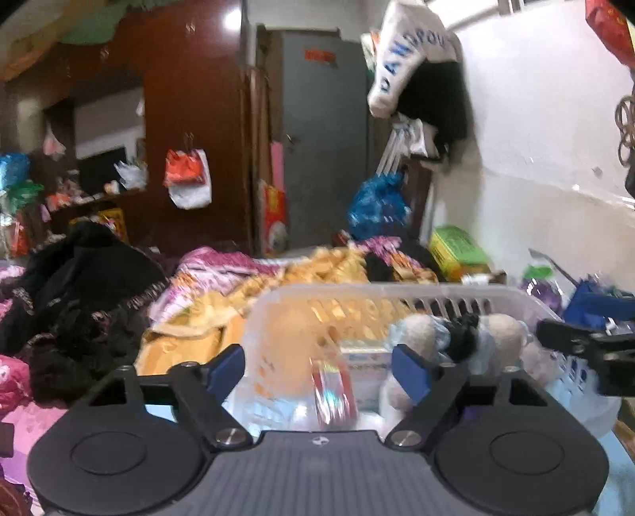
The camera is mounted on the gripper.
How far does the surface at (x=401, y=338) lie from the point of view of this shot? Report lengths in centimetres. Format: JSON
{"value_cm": 18.2}
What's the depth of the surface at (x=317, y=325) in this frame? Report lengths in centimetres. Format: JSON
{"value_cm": 26.6}
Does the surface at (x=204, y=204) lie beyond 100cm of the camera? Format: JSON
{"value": true}
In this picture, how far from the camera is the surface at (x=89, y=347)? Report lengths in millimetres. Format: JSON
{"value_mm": 661}
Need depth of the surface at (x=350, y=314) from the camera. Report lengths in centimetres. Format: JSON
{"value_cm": 27.2}
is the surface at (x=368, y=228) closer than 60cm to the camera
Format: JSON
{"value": false}
